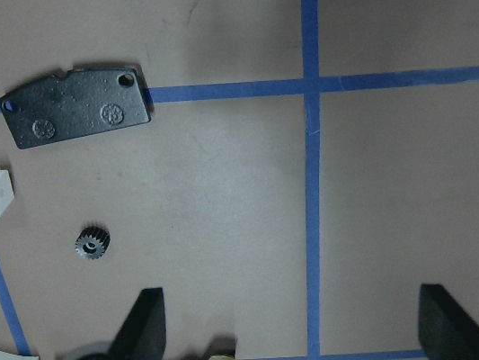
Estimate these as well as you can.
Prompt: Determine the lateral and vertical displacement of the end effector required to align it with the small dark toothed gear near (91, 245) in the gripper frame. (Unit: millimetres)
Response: You'd move 134 millimetres left and 31 millimetres down.

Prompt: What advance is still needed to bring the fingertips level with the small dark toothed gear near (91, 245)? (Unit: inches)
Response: The small dark toothed gear near (91, 245): 5.5 inches.

